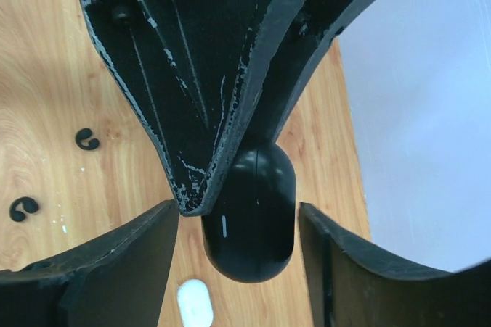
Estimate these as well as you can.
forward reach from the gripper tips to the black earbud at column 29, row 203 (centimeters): 10
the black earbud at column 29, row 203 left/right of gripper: left
